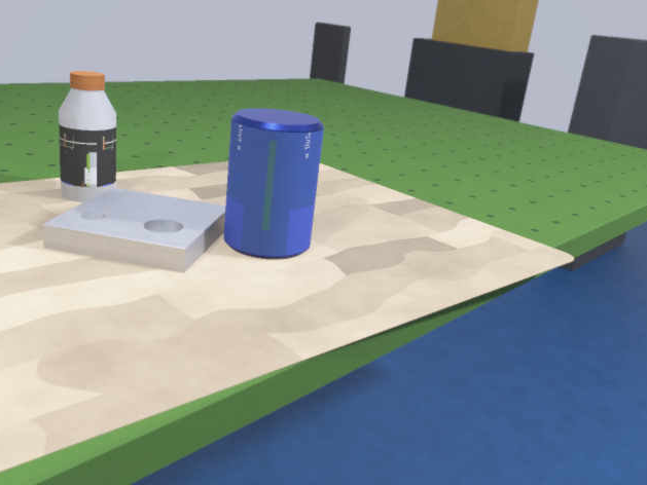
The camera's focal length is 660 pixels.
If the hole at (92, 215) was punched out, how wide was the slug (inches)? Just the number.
0.8
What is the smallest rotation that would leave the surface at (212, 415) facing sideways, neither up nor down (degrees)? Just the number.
0
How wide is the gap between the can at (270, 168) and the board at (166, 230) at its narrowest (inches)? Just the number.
0.2
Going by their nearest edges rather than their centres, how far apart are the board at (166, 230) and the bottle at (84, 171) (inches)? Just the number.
0.7
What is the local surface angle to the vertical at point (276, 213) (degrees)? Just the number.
0
